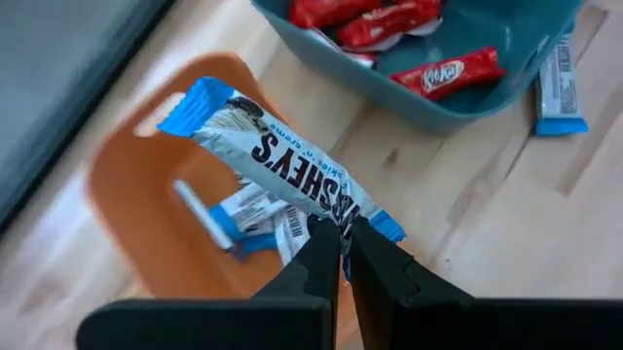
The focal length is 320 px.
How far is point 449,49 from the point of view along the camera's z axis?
0.268 metres

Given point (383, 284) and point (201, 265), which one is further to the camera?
point (201, 265)

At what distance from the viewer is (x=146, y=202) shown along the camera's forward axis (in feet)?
0.834

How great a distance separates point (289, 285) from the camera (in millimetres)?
63

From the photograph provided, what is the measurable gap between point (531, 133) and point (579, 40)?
91mm

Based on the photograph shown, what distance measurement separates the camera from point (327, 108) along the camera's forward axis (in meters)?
0.282

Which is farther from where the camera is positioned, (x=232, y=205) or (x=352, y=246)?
(x=232, y=205)

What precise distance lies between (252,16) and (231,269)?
245 millimetres

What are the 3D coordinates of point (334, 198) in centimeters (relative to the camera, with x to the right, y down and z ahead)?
(0.7, 0.7, 11.2)

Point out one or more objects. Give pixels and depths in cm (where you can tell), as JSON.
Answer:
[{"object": "orange bin", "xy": [116, 194], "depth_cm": 23.0}, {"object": "blue-and-white candy", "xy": [273, 159], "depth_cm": 10.3}, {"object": "blue crimp", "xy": [378, 224]}]

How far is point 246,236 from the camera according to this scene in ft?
0.823

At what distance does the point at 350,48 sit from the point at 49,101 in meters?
0.312

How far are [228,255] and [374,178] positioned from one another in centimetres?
13.9

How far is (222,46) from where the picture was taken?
0.313 metres

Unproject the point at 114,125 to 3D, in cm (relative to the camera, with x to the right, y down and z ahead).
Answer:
(-20.2, -5.3, 31.6)

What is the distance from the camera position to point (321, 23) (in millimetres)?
268

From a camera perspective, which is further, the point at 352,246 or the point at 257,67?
the point at 257,67

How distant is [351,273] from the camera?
0.092m
